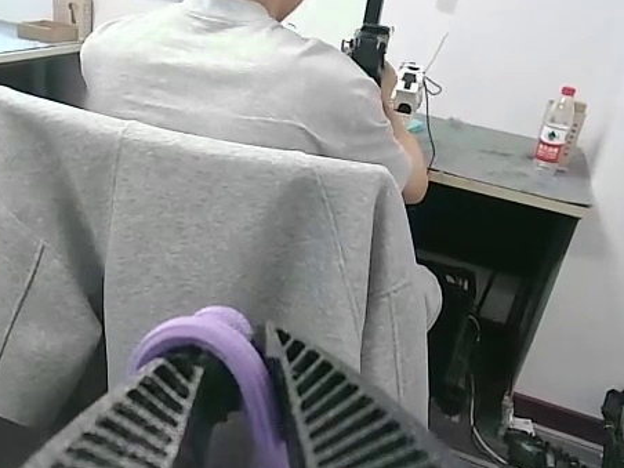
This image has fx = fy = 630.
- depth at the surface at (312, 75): 25 inches
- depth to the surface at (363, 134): 26 inches
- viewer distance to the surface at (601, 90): 63 inches
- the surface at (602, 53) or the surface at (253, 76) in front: The surface at (253, 76)
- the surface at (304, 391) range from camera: 5 inches
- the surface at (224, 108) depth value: 25 inches
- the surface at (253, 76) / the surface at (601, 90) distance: 49 inches
